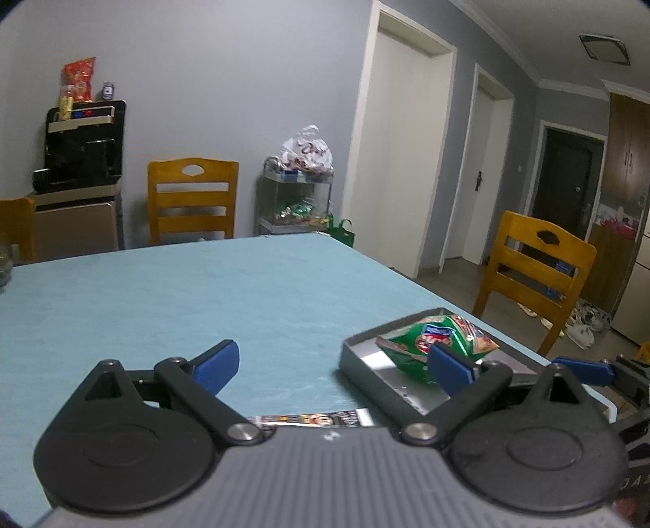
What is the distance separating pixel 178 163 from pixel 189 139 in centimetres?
18.3

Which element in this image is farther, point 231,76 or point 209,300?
point 231,76

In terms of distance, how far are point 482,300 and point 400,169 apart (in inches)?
57.19

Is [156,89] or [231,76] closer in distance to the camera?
[156,89]

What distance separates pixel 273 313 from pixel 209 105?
1278 millimetres

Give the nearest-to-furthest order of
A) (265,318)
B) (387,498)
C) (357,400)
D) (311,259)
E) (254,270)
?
(387,498)
(357,400)
(265,318)
(254,270)
(311,259)

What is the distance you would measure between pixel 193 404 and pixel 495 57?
3.475 meters

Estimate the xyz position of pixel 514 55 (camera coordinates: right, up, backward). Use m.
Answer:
(2.121, 2.450, -2.239)

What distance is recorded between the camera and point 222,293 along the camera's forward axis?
448 mm

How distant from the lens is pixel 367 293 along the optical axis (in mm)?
519

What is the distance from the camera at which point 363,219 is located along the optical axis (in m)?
2.208

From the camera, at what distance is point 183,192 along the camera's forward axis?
1196 mm

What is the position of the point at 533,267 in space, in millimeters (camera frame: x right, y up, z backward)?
(778, 14, -947)

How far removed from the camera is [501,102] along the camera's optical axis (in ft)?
8.598

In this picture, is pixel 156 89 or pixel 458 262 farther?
pixel 458 262

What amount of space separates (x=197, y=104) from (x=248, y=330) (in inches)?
51.42

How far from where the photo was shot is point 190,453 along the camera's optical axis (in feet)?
0.151

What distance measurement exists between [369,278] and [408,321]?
0.672 ft

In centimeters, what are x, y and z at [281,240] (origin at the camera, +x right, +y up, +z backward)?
(-11.3, 7.4, -72.3)

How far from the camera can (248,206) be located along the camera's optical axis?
1.565 m

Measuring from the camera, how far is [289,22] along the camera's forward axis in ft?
3.942

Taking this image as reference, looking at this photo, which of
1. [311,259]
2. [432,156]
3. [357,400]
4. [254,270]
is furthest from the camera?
[432,156]

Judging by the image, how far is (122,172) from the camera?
43.95 inches
